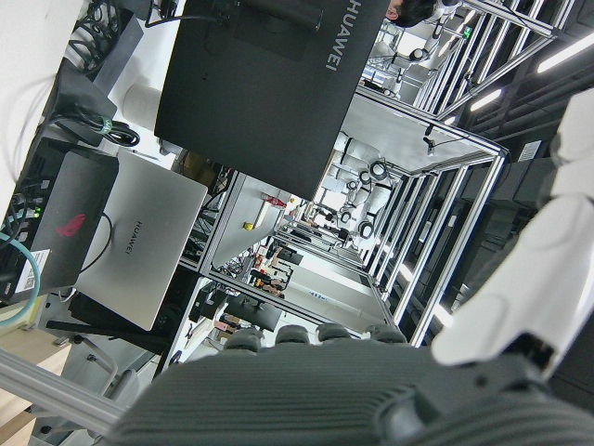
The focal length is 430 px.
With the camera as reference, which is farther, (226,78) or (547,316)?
(226,78)

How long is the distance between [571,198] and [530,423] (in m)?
0.09

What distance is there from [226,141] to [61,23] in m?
0.29

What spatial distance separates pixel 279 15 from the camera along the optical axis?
2.035 feet

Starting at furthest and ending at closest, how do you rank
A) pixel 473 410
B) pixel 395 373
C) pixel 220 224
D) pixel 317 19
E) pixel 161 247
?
pixel 220 224
pixel 161 247
pixel 317 19
pixel 395 373
pixel 473 410

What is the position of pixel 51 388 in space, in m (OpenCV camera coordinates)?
(-0.301, 0.198, 0.523)

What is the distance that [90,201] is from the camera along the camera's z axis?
2.422 ft

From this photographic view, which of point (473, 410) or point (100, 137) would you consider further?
point (100, 137)

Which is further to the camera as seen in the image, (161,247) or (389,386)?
(161,247)

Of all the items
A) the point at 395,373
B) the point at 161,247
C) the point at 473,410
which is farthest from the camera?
the point at 161,247

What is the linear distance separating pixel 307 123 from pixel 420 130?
1.76 m

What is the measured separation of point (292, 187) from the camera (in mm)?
719

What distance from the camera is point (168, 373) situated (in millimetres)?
113

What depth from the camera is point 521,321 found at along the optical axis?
0.328 ft

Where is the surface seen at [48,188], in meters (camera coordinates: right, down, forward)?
(-0.362, -0.055, 0.623)

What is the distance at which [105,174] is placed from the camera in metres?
0.74

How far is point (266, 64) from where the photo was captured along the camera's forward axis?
687mm

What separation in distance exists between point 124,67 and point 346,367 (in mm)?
812

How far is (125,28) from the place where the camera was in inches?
26.71

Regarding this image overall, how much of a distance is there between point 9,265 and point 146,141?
0.44m

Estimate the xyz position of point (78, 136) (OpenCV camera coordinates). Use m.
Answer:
(-0.327, -0.134, 0.640)

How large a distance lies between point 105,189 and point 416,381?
761 mm

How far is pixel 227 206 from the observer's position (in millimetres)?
2016
